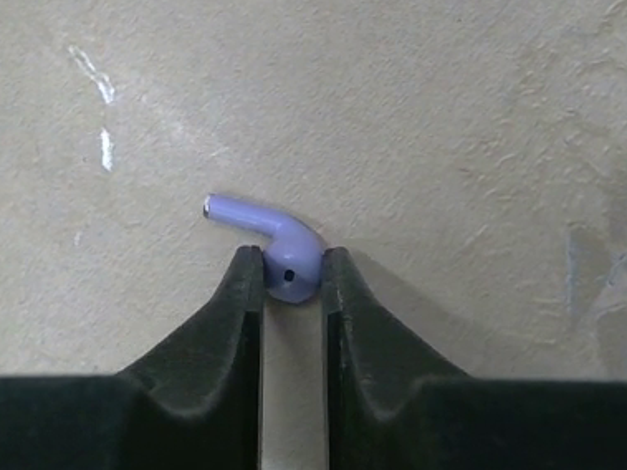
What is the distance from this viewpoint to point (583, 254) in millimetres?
152

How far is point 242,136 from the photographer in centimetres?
15.5

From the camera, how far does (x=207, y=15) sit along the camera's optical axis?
154 millimetres

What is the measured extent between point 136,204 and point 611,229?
4.42 inches

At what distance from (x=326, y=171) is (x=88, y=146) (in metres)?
0.059

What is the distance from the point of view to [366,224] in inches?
6.07

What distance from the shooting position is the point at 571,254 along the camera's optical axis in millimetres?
152

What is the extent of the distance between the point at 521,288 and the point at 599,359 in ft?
0.079

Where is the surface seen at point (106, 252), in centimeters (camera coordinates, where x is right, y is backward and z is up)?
(-5.1, -15.8, -0.4)

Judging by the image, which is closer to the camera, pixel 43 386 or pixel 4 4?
pixel 43 386

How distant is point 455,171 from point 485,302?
0.031 m

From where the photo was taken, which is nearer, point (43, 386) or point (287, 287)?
point (43, 386)

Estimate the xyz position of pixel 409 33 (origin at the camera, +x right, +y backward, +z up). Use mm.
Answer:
(23, -151, 47)

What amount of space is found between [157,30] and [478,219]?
8.9cm

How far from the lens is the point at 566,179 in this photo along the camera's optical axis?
15.1 centimetres

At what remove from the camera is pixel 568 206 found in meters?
0.151

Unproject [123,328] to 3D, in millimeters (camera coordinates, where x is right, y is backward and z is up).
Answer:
(-46, -159, -23)

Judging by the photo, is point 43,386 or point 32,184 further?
point 32,184

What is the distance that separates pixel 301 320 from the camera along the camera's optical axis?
0.513 ft

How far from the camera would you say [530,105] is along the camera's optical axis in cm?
15.0

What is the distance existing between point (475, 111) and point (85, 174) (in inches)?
3.75
